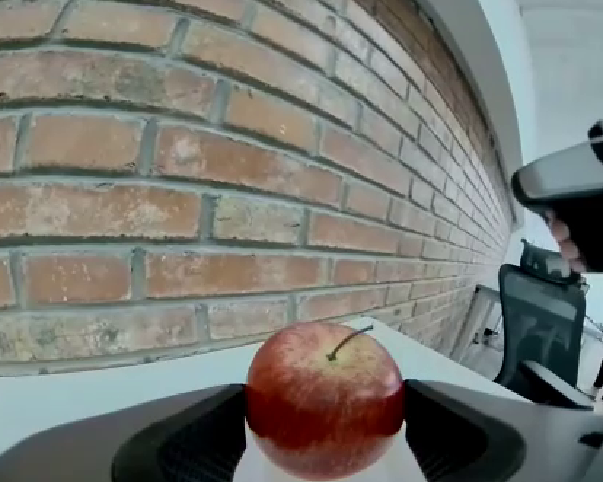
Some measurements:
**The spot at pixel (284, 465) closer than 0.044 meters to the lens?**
No.

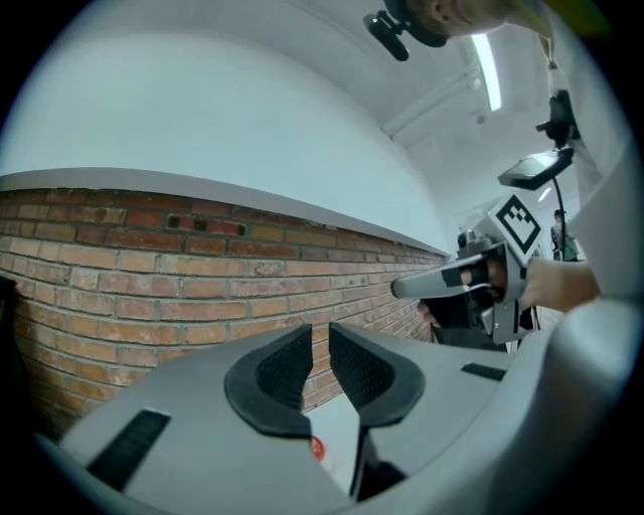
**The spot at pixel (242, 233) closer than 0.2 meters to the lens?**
No.

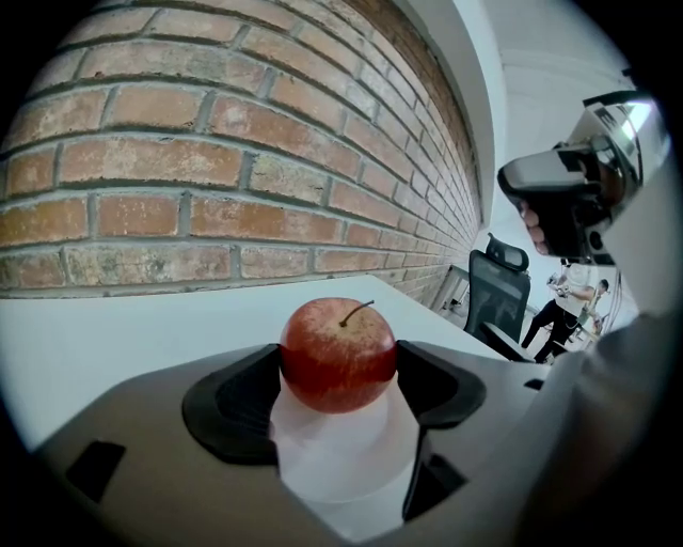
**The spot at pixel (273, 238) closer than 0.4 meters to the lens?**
Yes.

